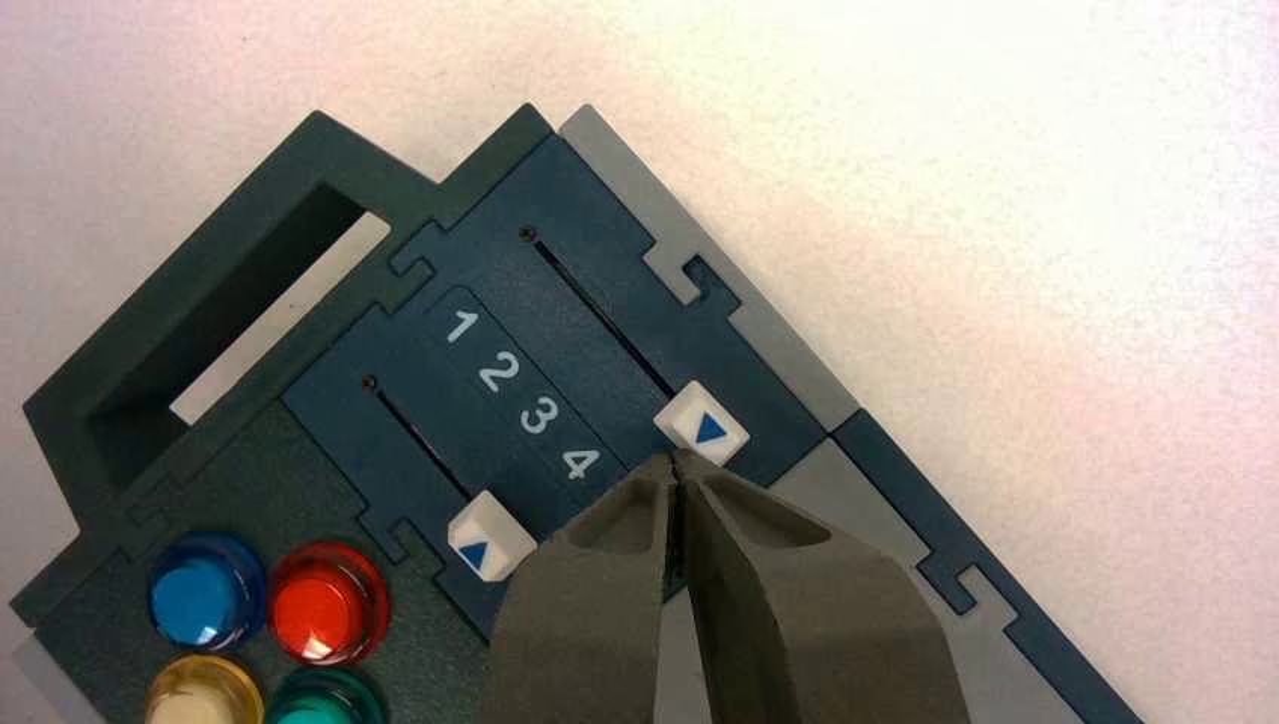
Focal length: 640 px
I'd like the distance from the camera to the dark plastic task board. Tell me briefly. Roughly 15.8 cm.
